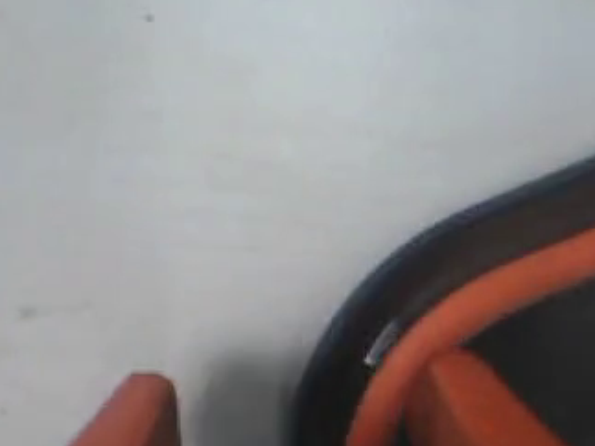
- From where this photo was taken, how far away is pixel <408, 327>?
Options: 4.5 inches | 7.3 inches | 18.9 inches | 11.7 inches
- 4.5 inches
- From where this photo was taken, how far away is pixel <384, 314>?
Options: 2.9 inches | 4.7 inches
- 4.7 inches
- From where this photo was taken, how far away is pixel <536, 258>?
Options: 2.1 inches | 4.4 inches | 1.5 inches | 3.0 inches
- 4.4 inches
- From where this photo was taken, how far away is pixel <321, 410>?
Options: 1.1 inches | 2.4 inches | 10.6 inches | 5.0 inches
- 5.0 inches
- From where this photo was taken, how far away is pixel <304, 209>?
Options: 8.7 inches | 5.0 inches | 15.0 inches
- 5.0 inches
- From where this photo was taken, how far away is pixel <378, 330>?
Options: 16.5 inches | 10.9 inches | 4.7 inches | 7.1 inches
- 4.7 inches
